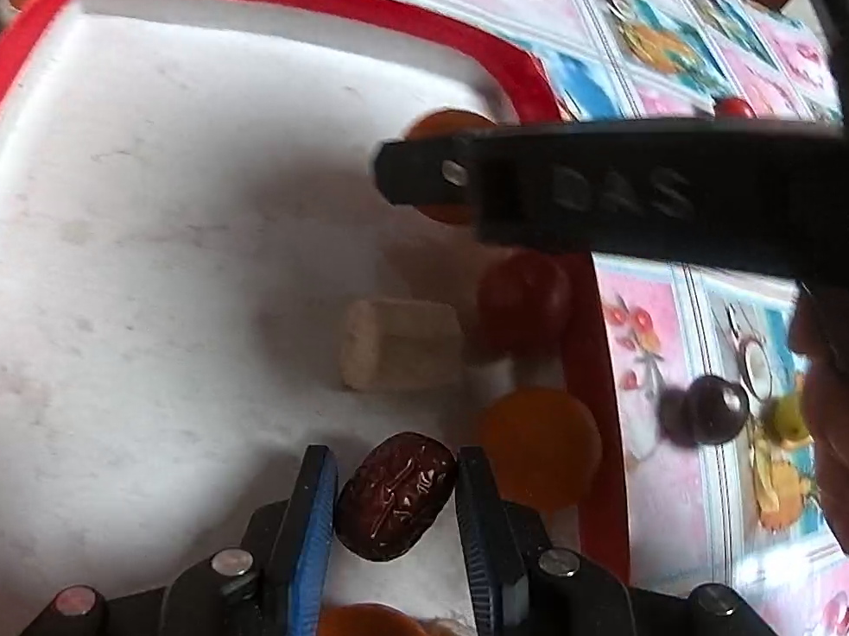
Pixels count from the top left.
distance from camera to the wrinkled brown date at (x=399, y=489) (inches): 4.4
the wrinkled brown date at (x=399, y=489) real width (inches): 0.8
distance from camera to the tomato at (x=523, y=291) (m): 0.154
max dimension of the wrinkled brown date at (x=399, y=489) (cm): 3.2
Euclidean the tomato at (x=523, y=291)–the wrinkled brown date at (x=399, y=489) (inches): 2.8
